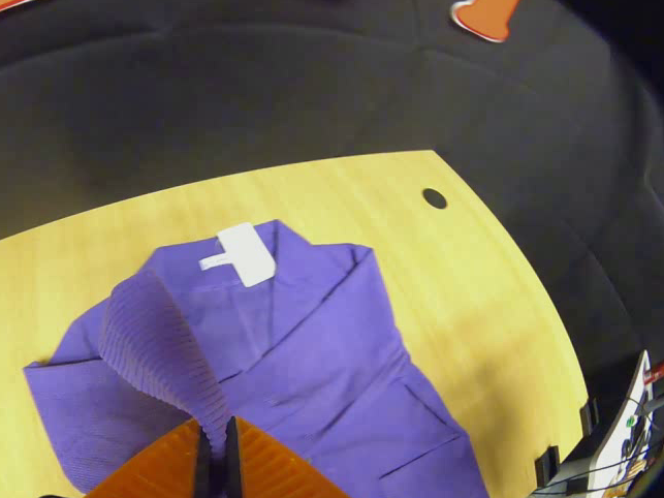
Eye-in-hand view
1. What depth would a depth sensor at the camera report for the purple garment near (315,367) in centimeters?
38.1 centimeters
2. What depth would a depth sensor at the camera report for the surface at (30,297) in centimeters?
32.9 centimeters
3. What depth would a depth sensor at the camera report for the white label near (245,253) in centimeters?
46.9 centimeters
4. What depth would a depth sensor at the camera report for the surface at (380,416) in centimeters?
35.5 centimeters
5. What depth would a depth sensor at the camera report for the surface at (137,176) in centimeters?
42.3 centimeters
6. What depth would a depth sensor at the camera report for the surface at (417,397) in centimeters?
38.2 centimeters
